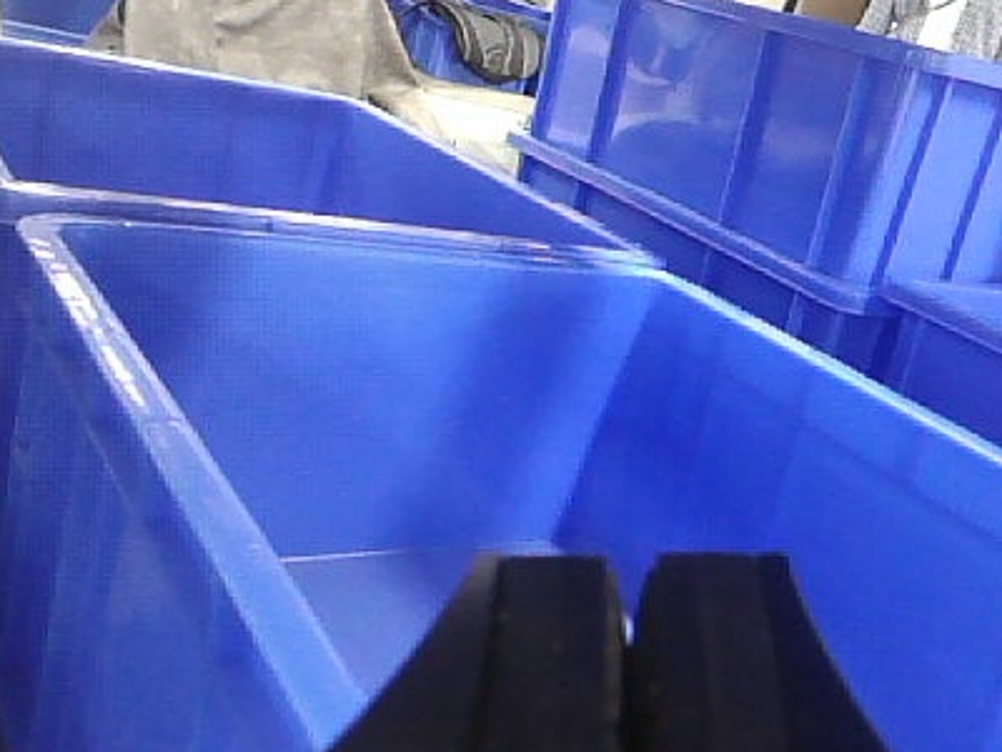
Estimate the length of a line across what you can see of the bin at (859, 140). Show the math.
Actual size ≈ 15.7 cm
Opposite edges: (827, 273), (884, 39)
Apparent size = √((884 - 827)² + (273 - 39)²) = 241 px
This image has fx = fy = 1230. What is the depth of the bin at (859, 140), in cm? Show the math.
Depth = focal length × actual size / apparent size = 1230 × 15.7 / 241 = 80.1 cm
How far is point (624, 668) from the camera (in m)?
0.098
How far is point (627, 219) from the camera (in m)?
0.985
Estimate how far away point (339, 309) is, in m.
0.579
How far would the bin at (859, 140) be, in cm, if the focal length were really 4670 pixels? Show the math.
Depth = focal length × actual size / apparent size = 4670 × 15.7 / 241 = 304.2 cm
